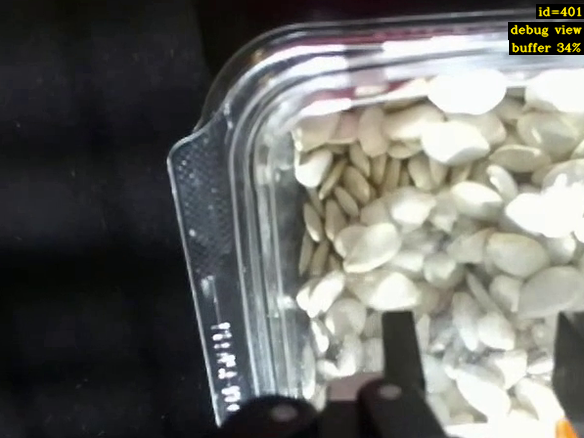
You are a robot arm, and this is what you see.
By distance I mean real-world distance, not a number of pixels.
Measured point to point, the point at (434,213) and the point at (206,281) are 68 millimetres apart.
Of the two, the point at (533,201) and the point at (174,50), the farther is the point at (174,50).
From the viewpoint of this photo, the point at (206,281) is 201 millimetres away.
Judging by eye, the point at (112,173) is 257 millimetres from the camera.
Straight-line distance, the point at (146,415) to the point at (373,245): 129 millimetres.
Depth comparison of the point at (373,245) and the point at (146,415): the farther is the point at (146,415).
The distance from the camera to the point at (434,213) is 206 millimetres.
